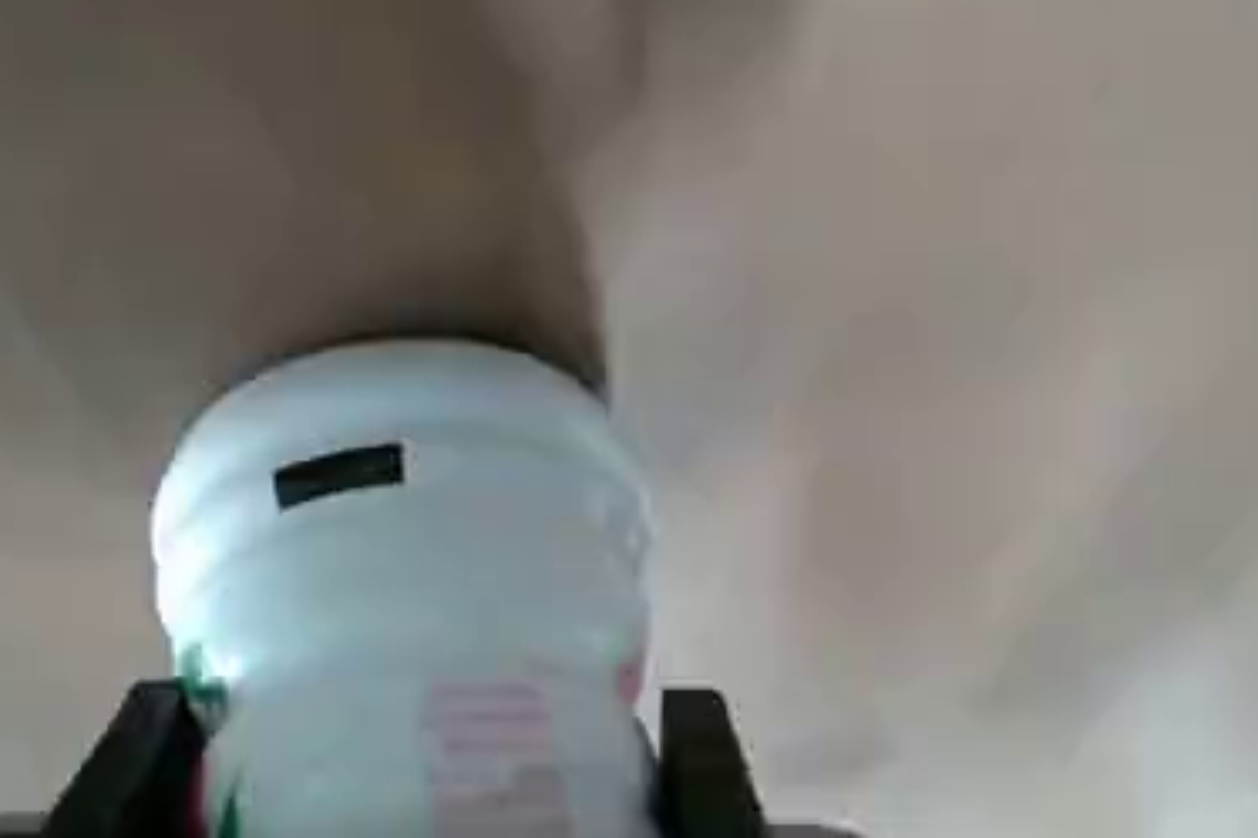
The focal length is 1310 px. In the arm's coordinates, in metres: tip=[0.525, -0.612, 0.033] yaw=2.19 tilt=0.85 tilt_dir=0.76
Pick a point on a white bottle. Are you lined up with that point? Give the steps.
White bottle: pixel (405, 526)
Going straight down, the gripper lands at: (398, 464)
Offset right in the picture ~ 0.001 m
Offset up in the picture ~ 0.031 m (measured parallel to the ground, though from here the point appears below the landing spot)
Picture right, in the arm's axes = (cos(yaw), sin(yaw)) = (cos(2.19), sin(2.19)) = (-0.580, 0.814)
Picture up, in the arm's axes = (-sin(yaw), cos(yaw)) = (-0.814, -0.580)
Move = offset right * picture right + offset up * picture up = 0.001 * (-0.580, 0.814) + 0.031 * (-0.814, -0.580) = (-0.026, -0.017) m
Goal = tip + move = (0.525, -0.612) + (-0.026, -0.017) = (0.499, -0.629) m
Distance to move = sqrt((-0.026)**2 + (-0.017)**2) = 0.031 m
Lined up (within 0.02 m)? 0.031 >= 0.02, so no
